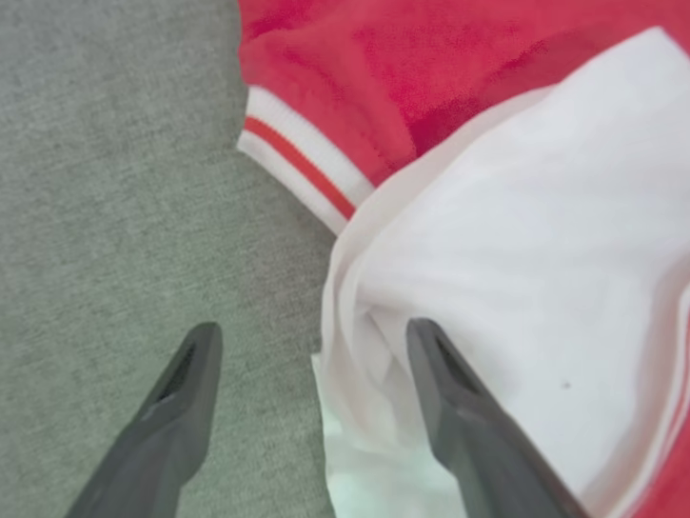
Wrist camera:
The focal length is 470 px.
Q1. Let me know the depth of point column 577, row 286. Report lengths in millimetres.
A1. 122 mm

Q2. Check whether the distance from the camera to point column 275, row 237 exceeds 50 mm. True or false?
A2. True

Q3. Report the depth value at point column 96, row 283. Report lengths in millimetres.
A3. 124 mm

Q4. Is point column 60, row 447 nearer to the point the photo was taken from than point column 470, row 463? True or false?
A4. False

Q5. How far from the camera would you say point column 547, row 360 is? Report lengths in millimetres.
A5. 120 mm

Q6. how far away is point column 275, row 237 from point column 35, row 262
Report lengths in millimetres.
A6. 66 mm

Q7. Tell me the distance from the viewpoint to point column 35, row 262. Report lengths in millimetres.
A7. 121 mm

